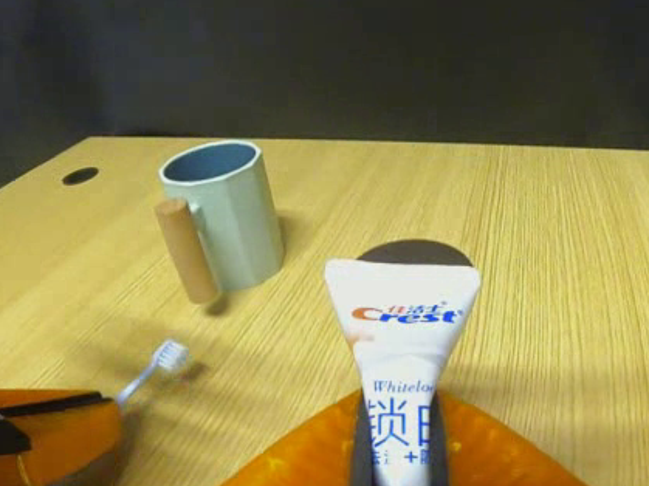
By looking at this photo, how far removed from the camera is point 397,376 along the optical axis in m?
0.14

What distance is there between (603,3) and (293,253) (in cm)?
37.9

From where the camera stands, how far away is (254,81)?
57.8 centimetres

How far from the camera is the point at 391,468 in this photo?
112mm

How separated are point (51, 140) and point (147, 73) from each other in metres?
0.27

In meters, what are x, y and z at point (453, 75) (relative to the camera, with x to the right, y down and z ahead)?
(0.132, -0.197, 0.474)

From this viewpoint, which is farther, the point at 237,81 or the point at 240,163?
the point at 237,81

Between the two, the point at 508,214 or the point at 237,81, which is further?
the point at 237,81

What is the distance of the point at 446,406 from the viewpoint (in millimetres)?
135

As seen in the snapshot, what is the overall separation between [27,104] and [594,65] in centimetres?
84.4

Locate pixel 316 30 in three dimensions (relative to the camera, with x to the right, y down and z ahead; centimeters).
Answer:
(-1.4, -26.1, 49.4)

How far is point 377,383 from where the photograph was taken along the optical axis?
0.14 meters

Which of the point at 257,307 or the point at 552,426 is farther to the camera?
the point at 257,307

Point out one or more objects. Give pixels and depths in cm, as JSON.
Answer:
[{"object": "cup", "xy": [225, 212], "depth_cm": 33.3}, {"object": "coaster", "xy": [414, 251], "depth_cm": 37.8}, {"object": "white toothpaste tube", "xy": [403, 355], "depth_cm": 14.9}]

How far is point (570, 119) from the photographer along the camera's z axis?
0.46 metres

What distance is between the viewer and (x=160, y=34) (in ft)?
1.89

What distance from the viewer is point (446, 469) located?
0.10 meters

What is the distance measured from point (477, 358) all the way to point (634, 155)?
33.8 centimetres
